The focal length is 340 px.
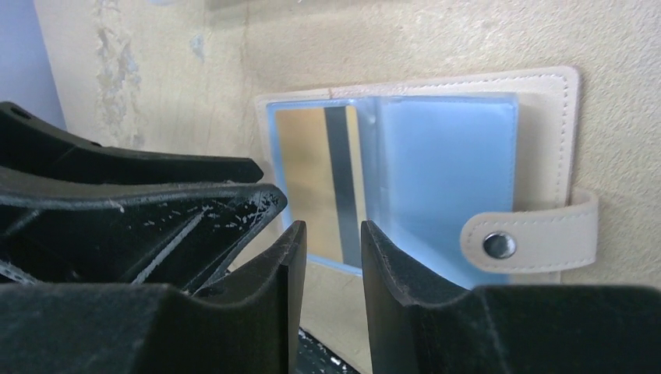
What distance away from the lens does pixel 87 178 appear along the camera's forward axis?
0.160 metres

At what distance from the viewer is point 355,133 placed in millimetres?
166

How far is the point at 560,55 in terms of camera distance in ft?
0.359

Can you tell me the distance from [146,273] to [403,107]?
4.86 inches

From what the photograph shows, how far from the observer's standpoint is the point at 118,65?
30.7 centimetres

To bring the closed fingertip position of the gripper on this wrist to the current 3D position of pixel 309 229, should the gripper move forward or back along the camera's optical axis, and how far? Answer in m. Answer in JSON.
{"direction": "forward", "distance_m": 0.060}

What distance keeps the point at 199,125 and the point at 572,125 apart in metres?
0.233

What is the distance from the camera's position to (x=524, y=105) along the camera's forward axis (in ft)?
0.393

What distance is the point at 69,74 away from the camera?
1.293 ft

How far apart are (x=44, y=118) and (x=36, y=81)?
0.167ft

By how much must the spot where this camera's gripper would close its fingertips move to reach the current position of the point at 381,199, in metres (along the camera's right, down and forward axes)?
(0.024, -0.012, 0.017)

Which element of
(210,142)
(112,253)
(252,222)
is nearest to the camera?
(112,253)

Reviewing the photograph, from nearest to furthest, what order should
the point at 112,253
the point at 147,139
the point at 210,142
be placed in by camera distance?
the point at 112,253 < the point at 210,142 < the point at 147,139

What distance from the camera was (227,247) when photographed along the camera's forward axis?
5.79 inches

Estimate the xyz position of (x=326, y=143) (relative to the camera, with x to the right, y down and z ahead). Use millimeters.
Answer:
(-5, -26, 179)

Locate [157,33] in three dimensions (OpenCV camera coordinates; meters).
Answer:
(-0.134, -0.119, 0.251)

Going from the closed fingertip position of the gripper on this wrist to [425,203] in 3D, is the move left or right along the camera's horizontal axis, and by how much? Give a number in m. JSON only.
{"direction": "right", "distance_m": 0.041}

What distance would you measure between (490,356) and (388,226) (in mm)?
135

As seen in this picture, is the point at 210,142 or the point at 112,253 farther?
the point at 210,142

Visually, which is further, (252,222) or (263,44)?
(263,44)

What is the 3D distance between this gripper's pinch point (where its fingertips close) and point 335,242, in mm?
52

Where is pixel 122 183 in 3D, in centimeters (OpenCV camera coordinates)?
(-10.7, -0.5, 16.8)

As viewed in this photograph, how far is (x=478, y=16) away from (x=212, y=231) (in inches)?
5.17

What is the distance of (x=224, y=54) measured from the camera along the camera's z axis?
211 millimetres

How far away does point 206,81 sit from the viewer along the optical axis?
0.760 ft

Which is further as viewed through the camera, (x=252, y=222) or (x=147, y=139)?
(x=147, y=139)

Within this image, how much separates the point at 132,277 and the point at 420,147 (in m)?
0.127
